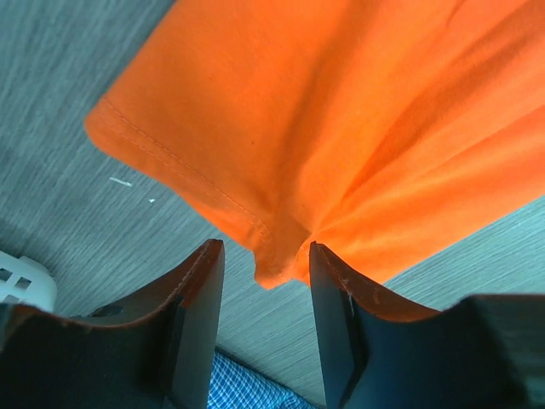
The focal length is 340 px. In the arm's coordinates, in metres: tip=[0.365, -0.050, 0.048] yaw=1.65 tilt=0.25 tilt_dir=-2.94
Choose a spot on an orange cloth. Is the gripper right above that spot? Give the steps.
Orange cloth: at (371, 129)
Where the gripper would land: (266, 229)
Error right in the picture ≈ 0.044 m
Error up in the picture ≈ 0.047 m
Picture right, in the arm's axes = (cos(yaw), sin(yaw)) = (cos(1.65), sin(1.65)) = (-0.079, 0.997)
Picture up, in the arm's axes = (-sin(yaw), cos(yaw)) = (-0.997, -0.079)
Move = error right × picture right + error up × picture up = 0.044 × (-0.079, 0.997) + 0.047 × (-0.997, -0.079) = (-0.050, 0.040) m
New position = tip + move = (0.365, -0.050) + (-0.050, 0.040) = (0.315, -0.010) m
Length of the move = √((-0.050)² + 0.040²) = 0.064 m
Lined up (within 0.02 m)? 0.064 ≥ 0.02, so no
